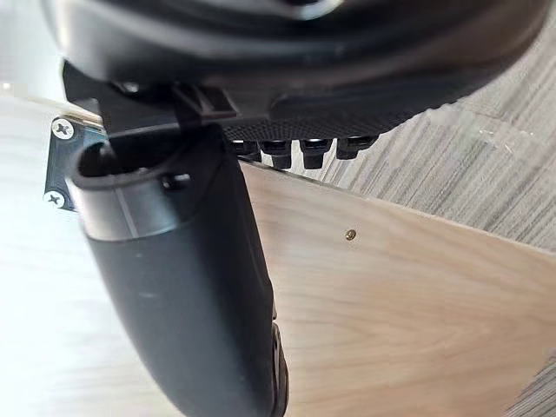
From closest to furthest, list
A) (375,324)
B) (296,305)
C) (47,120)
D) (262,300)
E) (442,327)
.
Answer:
(262,300)
(47,120)
(296,305)
(375,324)
(442,327)

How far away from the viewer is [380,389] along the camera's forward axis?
269mm

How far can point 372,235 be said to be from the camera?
7.15 inches

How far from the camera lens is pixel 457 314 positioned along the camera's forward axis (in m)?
0.26

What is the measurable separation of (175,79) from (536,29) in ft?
0.23

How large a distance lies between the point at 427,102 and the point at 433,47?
0.049 feet

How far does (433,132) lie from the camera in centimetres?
83.9

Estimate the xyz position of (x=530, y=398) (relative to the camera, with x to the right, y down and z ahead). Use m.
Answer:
(0.506, 0.383, 0.519)

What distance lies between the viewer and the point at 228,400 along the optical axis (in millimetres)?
63

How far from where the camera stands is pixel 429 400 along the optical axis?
1.047 ft

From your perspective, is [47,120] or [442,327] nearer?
[47,120]

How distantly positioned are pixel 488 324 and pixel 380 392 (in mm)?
145

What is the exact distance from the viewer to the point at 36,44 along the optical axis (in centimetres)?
8.4

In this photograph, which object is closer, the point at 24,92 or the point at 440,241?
the point at 24,92

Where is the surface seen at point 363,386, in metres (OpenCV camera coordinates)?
(0.078, 0.171, 0.257)

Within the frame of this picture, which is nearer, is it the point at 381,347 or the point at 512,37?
the point at 512,37

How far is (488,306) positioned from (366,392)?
156 millimetres

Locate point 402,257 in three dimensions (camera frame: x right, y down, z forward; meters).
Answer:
(0.091, 0.035, 0.200)

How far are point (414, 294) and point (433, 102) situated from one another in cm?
20.7

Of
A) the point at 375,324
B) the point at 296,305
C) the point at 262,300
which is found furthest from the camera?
the point at 375,324

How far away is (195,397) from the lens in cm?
6.1

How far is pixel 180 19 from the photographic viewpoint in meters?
0.04

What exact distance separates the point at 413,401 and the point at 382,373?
0.316 feet
